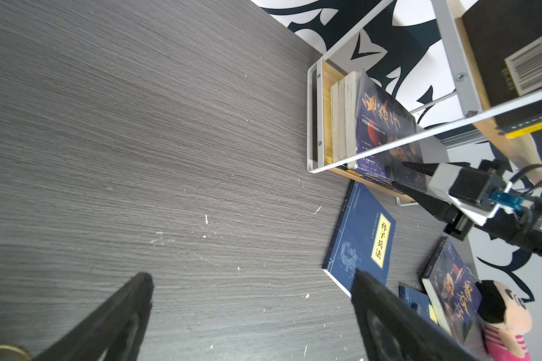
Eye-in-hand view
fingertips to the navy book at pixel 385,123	36.1 centimetres.
